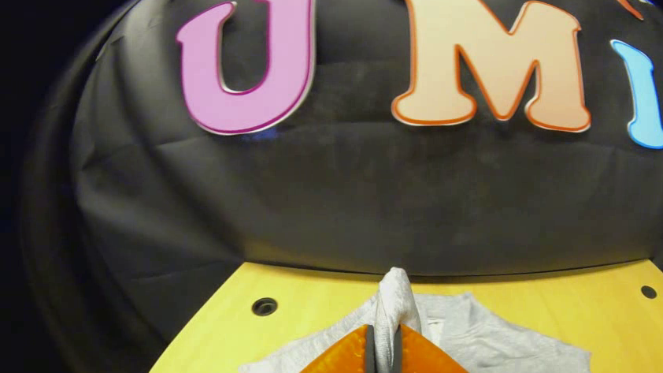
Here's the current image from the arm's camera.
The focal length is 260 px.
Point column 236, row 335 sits 334 millimeters from the camera.
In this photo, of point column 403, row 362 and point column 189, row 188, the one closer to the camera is point column 403, row 362.
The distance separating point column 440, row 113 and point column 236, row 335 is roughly 504 millimeters.
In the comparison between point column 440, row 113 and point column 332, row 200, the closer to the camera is point column 440, row 113.
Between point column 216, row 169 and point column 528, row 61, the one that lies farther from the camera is point column 216, row 169.
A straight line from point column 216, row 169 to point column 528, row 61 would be 547 millimeters long.
